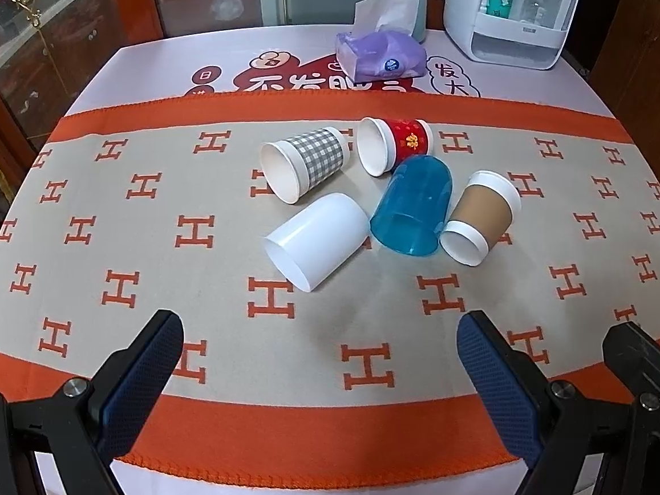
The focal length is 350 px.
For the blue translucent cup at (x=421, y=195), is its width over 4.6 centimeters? Yes.
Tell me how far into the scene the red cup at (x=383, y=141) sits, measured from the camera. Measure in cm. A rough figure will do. I'd say 39 centimeters.
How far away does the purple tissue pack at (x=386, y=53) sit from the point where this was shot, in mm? Around 522 millimeters.
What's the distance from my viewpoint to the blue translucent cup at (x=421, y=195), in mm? Roughly 336 millimeters.
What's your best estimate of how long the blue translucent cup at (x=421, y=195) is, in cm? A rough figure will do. Maybe 11 centimeters.
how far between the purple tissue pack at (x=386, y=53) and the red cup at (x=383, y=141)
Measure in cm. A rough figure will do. I'd say 22 centimeters.
